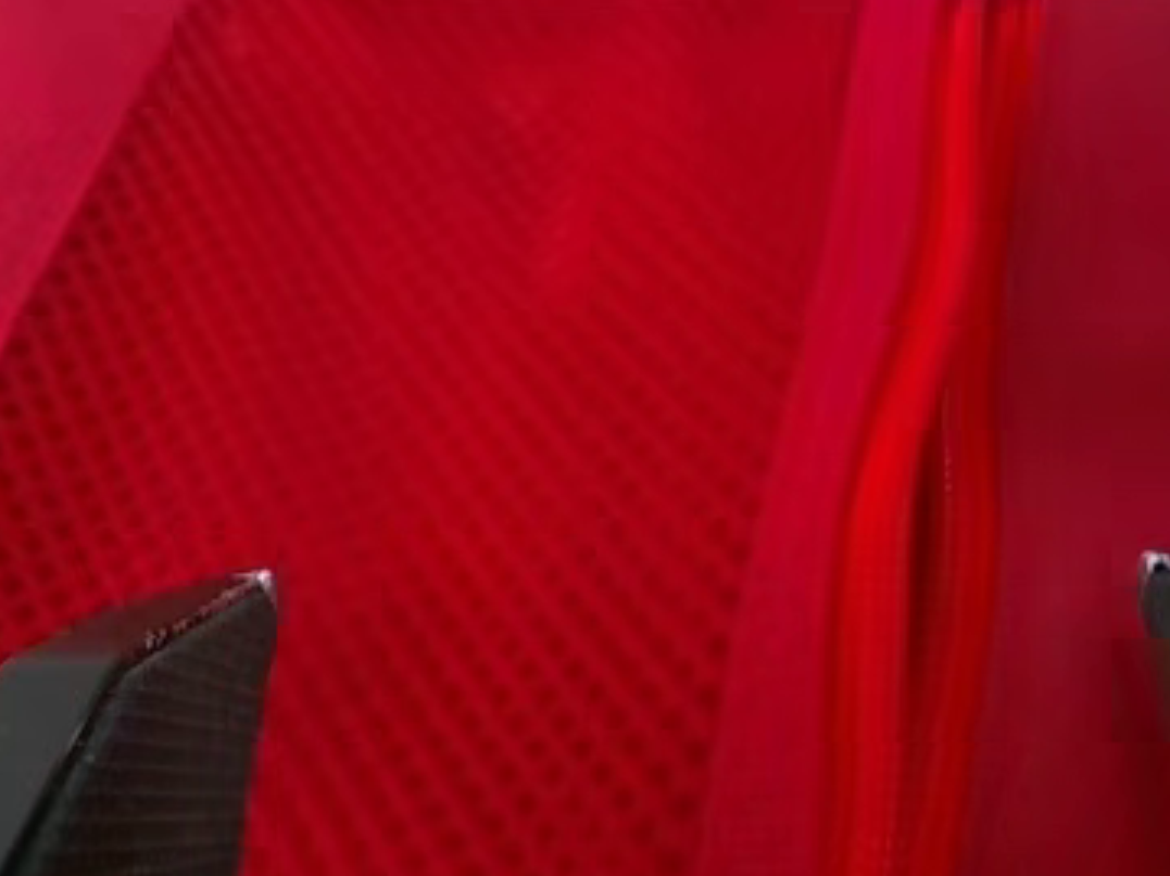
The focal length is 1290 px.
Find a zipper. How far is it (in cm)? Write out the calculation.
Pixel: (920, 529)
Edges: (838, 615), (987, 630)
Size in the image = sqrt((987 - 838)^2 + (630 - 615)^2) = 150 px
Physical size ≈ 1.4 cm
Depth = focal length * physical size / size in the image = 1290 * 1.4 / 150 = 12.0 cm
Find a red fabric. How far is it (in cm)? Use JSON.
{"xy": [454, 284], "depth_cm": 14.8}
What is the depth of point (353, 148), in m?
0.161
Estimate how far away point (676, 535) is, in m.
0.123
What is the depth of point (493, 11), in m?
0.169
